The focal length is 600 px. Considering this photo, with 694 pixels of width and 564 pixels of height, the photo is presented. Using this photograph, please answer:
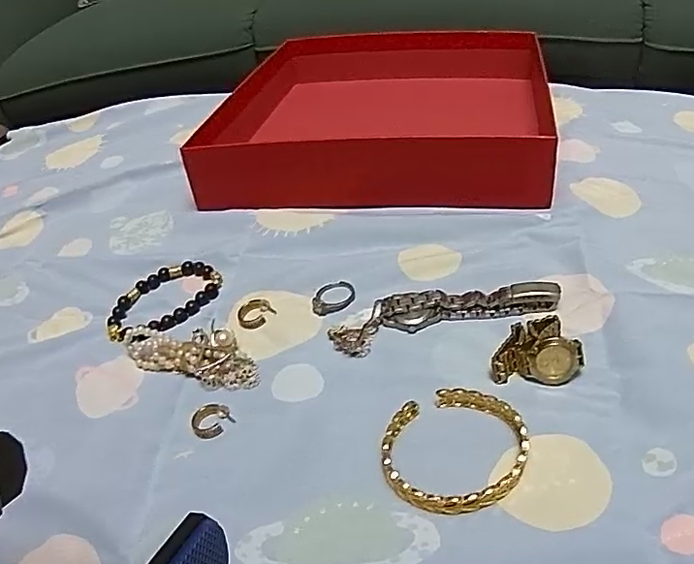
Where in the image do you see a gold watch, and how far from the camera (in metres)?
(539, 357), 0.257 metres

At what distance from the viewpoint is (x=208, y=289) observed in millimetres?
335

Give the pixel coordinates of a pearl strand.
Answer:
(192,360)

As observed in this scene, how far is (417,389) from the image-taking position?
259 millimetres

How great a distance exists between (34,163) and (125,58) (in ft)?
2.204

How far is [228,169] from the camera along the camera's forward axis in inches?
15.03

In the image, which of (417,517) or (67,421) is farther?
(67,421)

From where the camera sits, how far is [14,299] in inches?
14.59

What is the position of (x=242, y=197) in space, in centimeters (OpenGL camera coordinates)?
(-7.1, 5.7, -39.4)

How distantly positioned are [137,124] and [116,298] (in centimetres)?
29.2

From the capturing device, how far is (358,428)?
0.811 feet

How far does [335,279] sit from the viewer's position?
1.079ft

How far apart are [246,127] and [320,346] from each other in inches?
10.20

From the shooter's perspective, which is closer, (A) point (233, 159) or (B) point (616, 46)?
(A) point (233, 159)

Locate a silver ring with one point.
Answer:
(333, 296)

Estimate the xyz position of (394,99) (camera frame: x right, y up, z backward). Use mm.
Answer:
(39, 165, -521)

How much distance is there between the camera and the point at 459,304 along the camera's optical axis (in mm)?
294

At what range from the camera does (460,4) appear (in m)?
0.958

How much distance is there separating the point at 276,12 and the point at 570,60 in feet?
1.798

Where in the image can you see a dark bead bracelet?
(164, 298)

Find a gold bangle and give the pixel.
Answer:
[457, 453]

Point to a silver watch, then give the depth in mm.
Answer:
(457, 301), 296 mm

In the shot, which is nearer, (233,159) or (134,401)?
(134,401)
